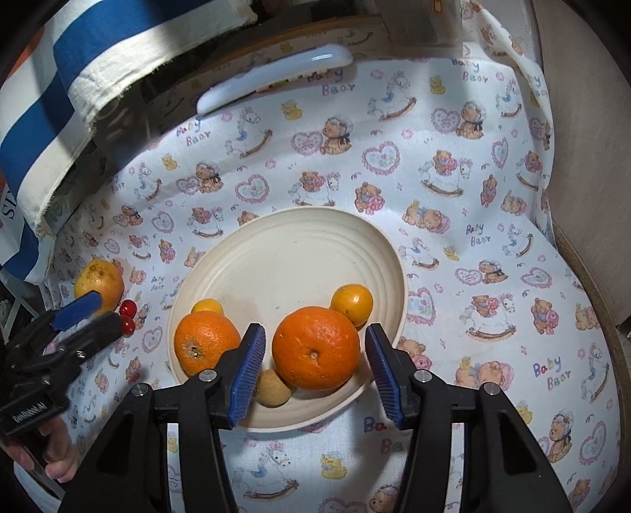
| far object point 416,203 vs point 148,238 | point 148,238 |
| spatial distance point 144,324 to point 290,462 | 8.9 inches |
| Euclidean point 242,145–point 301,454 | 9.6 inches |
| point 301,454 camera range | 4.6 inches |
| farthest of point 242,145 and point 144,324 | point 144,324 |
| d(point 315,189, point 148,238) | 9.4 inches |
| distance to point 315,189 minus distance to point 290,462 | 4.8 inches |
